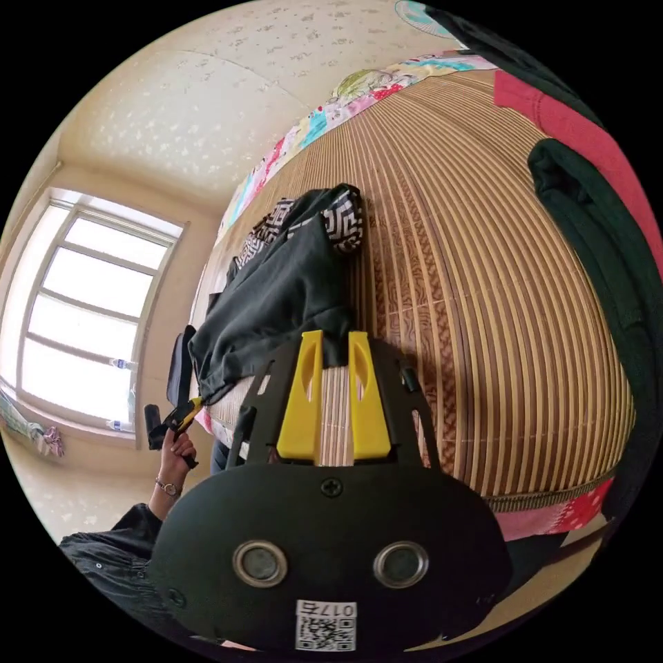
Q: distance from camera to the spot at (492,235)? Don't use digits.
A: twelve centimetres
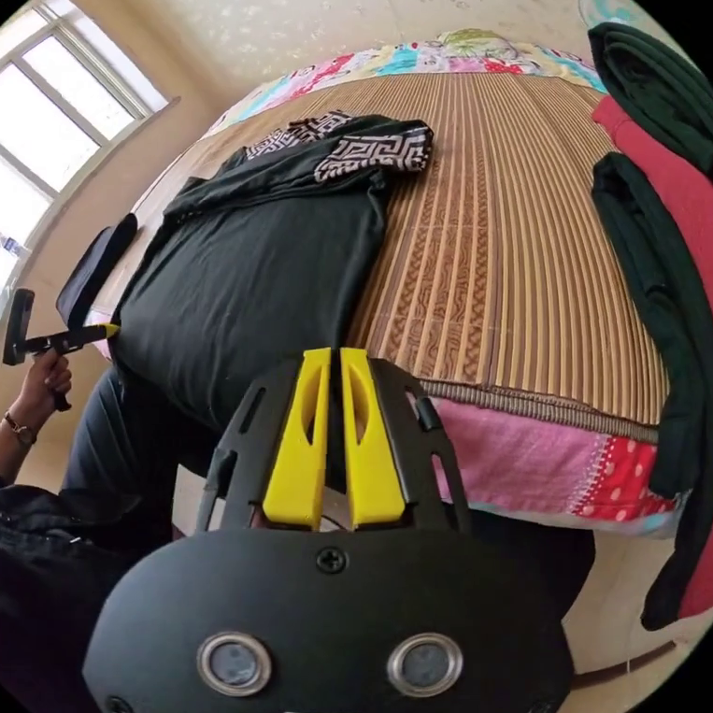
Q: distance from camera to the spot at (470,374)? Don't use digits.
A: seventeen centimetres
